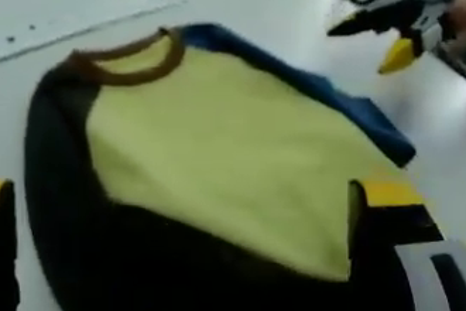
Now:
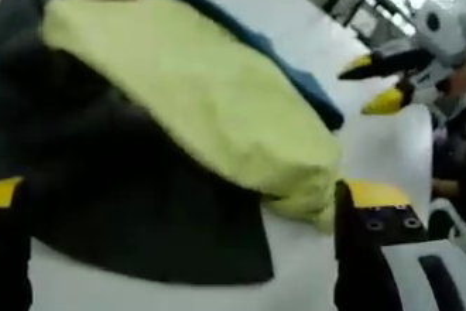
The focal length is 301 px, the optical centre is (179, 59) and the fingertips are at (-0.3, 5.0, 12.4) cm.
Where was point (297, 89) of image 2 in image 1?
[371, 139]
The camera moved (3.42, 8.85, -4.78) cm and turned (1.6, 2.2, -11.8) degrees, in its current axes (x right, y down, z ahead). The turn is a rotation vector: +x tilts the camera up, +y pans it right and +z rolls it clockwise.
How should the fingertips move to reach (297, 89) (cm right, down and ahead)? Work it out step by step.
In image 1: (371, 139)
Lens distortion: too large to triangulate
Estimated depth ≈ 29.9 cm
Right of the camera ≈ 12.4 cm
Down from the camera ≈ 3.2 cm
Offset = (right, down, depth) - fingertips = (12.4, 3.2, 29.9) - (-0.3, 5.0, 12.4) = (12.7, -1.8, 17.5) cm
Between the fingers? no
